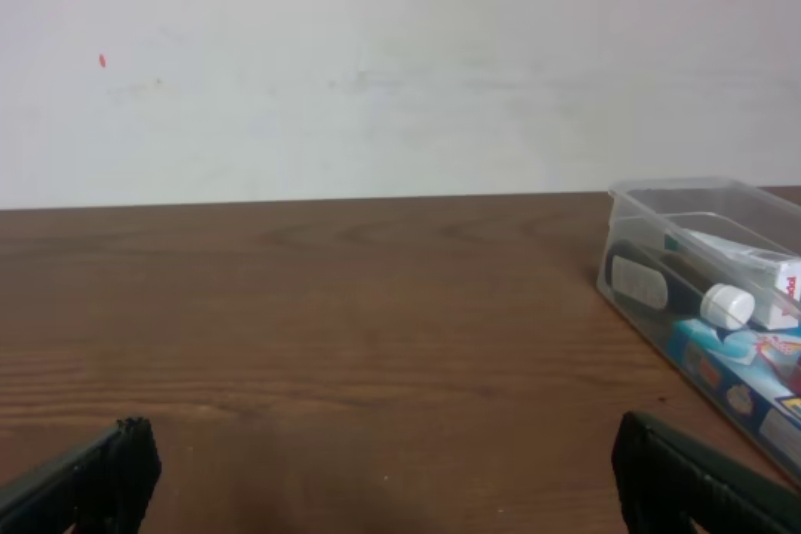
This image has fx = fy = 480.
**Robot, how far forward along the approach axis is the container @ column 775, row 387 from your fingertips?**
6.4 in

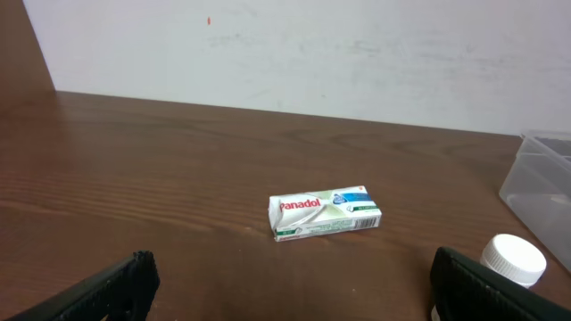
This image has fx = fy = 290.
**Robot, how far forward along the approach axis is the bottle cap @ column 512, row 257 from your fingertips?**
2.4 in

